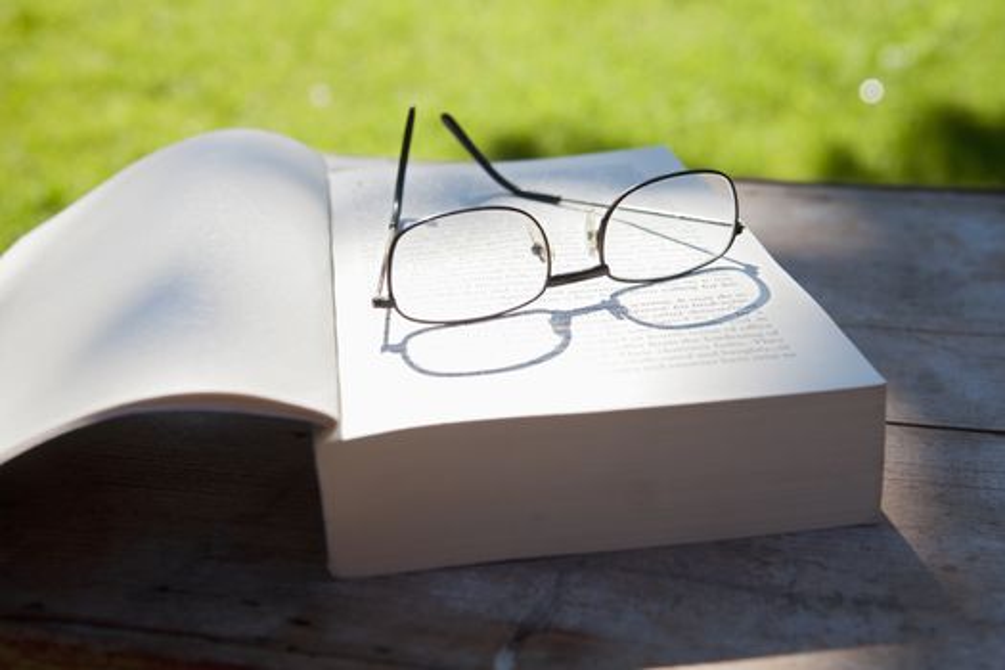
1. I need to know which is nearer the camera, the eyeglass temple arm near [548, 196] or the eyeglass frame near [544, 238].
The eyeglass frame
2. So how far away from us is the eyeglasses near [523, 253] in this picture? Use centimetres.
64.9 cm
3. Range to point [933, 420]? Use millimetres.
630 mm
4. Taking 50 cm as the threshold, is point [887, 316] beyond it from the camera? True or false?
True
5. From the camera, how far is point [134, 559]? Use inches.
22.1 in
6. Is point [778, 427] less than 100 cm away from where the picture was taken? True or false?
True
